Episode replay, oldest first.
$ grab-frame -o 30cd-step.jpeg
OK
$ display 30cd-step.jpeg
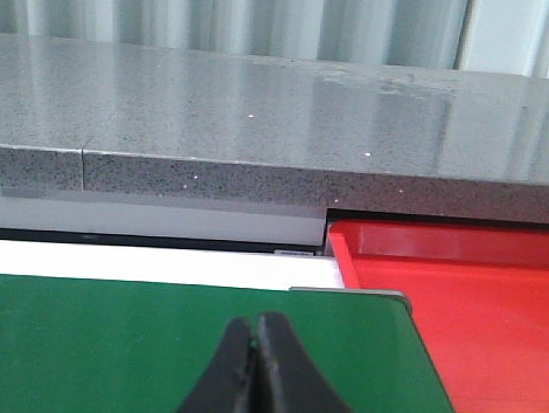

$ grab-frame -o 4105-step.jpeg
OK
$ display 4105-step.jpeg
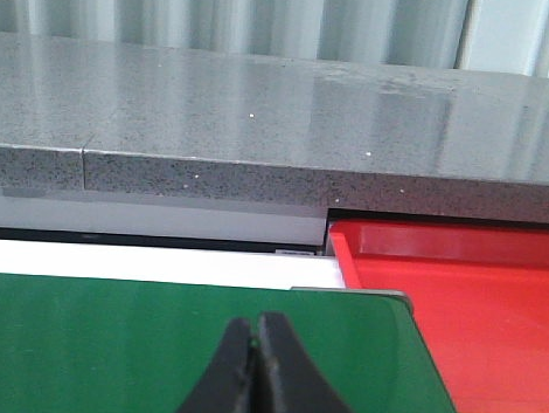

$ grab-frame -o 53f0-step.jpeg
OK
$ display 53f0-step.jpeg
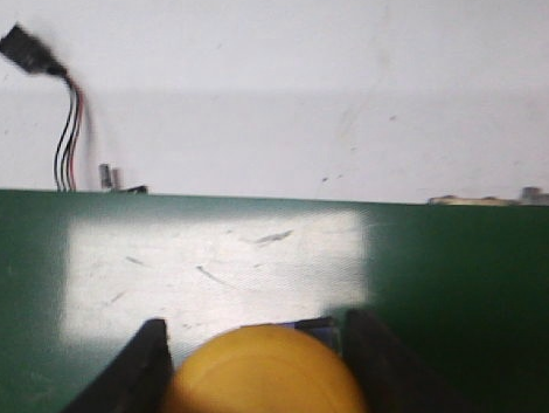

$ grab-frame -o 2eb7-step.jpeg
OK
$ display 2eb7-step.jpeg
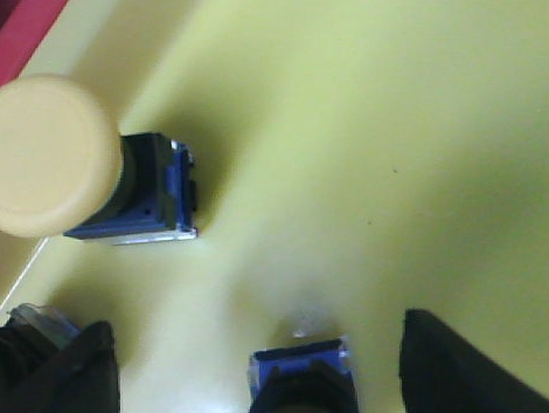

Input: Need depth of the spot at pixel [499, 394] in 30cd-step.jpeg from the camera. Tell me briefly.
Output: Looks like 408mm.
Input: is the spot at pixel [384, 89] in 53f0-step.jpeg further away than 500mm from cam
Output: no
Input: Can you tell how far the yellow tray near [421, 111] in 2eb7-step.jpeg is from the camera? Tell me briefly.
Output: It's about 196mm away.
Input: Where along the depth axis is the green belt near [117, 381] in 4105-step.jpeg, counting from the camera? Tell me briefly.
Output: 276mm or so.
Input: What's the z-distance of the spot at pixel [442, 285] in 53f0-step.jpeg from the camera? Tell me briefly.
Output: About 222mm.
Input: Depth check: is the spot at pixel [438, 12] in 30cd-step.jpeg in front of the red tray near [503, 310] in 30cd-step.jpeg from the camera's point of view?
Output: no
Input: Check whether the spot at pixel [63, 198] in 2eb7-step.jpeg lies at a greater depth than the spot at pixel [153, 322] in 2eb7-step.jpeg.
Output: no
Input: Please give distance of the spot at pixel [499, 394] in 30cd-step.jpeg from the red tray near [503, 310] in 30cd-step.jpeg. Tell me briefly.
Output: Best guess: 113mm.
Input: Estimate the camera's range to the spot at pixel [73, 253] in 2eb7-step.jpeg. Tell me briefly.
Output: Somewhere near 206mm.
